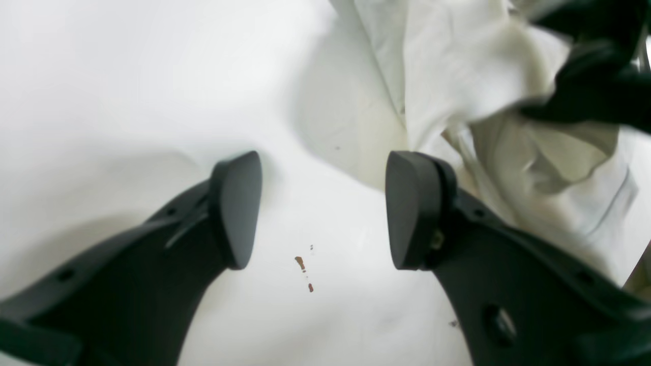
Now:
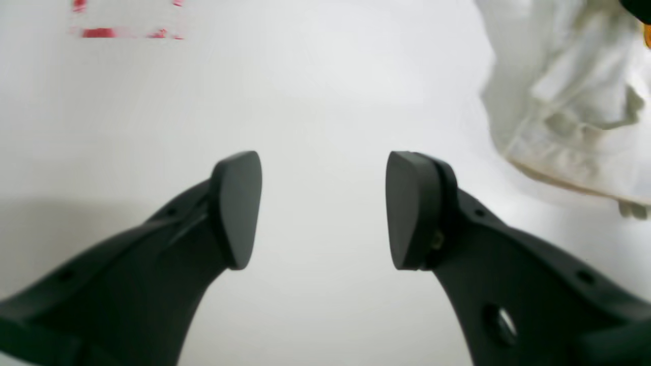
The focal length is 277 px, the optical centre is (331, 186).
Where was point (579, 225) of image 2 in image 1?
hidden
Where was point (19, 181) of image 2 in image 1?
out of view
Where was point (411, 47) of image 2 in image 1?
[160, 53]
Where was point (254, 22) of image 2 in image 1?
out of view
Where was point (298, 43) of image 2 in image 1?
out of view
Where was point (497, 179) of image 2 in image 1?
[343, 213]
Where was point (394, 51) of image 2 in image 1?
[131, 68]
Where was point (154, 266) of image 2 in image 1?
on the gripper
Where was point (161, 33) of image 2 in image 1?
out of view
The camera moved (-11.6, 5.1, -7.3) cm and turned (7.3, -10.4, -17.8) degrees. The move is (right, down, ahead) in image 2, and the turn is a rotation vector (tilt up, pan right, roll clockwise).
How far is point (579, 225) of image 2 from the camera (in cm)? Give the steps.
Match in image 1: hidden, so can't triangulate
Depth ≈ 24.5 cm
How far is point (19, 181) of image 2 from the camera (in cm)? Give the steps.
Match in image 1: out of view, so can't triangulate
Depth ≈ 19.3 cm
